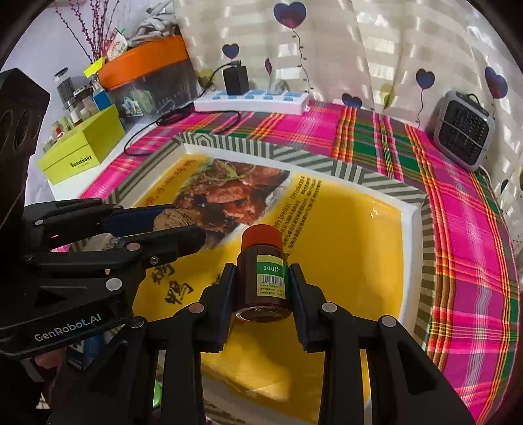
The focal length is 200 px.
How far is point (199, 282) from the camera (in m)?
0.150
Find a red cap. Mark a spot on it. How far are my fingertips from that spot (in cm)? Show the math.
Where the fingertips would meet: at (261, 274), depth: about 12.9 cm
Red cap: at (260, 233), depth: about 12.3 cm
Ahead = object depth - fingertip depth = 12.3 - 12.9 = -0.6 cm
Right of the fingertips: about -0.1 cm
Down from the fingertips: about -2.7 cm
Straight-line distance = sqrt(ahead^2 + right^2 + down^2) = sqrt((-0.6)^2 + (-0.1)^2 + (-2.7)^2) = 2.8 cm
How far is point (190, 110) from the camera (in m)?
0.414
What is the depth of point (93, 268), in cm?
6.1
